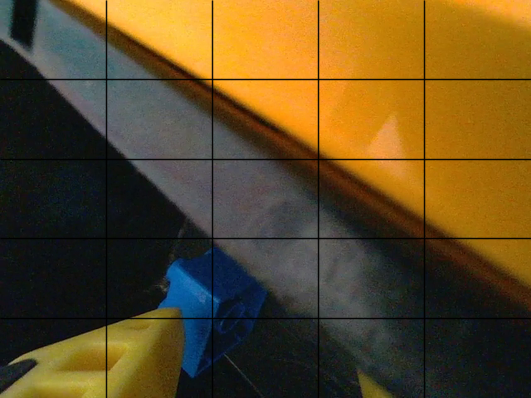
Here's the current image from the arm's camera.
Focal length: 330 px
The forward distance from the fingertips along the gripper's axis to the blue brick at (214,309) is 0.3 inches.
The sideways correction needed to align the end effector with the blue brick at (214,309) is 0.6 inches left.
